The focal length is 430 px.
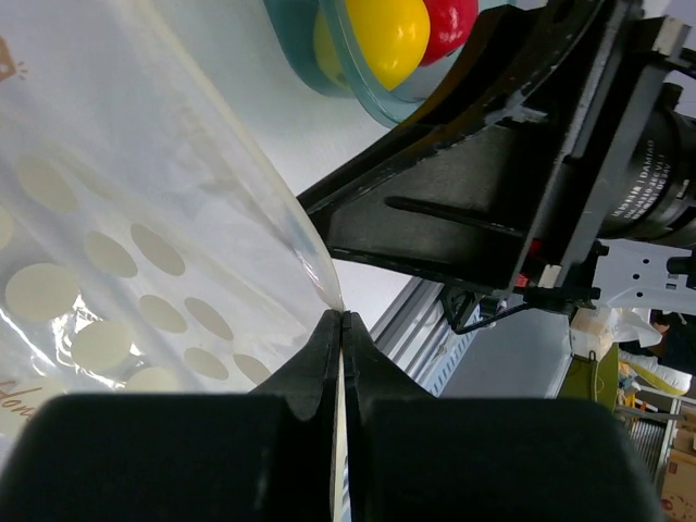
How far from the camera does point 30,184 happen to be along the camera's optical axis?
200mm

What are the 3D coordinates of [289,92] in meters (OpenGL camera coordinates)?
(-0.044, 0.127, -0.312)

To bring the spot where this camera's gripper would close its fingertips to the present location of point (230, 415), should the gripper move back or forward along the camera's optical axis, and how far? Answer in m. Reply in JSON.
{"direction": "back", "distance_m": 0.116}

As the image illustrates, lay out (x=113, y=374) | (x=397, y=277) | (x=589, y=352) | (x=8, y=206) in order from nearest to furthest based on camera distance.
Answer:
(x=8, y=206) → (x=113, y=374) → (x=397, y=277) → (x=589, y=352)

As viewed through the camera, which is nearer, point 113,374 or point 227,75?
point 113,374

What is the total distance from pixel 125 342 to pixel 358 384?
0.650 feet

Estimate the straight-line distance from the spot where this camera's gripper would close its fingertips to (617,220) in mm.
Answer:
117

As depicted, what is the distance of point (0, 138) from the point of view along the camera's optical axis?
0.193 metres

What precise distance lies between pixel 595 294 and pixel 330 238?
396 millimetres

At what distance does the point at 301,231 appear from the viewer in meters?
0.146

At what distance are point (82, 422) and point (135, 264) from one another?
0.698ft

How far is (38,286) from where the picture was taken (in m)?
0.207

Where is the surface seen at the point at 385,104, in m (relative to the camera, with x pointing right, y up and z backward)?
(0.023, 0.102, -0.269)

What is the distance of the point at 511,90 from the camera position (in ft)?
0.431

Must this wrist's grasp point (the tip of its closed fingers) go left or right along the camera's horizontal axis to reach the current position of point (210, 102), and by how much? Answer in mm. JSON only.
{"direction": "left", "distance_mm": 63}

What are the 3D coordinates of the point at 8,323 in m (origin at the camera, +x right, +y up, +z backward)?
(-0.163, -0.028, -0.200)

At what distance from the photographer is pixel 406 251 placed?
158 millimetres

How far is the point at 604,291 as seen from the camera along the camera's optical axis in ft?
1.439

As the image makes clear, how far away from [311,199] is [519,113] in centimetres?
7.9

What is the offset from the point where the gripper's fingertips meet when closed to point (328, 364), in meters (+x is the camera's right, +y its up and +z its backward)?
(-0.003, -0.003, 0.054)

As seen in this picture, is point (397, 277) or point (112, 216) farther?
point (397, 277)

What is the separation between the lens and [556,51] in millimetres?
124

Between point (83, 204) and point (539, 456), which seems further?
point (83, 204)

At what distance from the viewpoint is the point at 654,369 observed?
1549mm

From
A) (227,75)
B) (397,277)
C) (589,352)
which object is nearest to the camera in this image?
(227,75)

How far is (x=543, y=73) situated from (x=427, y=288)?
0.375m

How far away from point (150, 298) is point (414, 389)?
19.4 cm
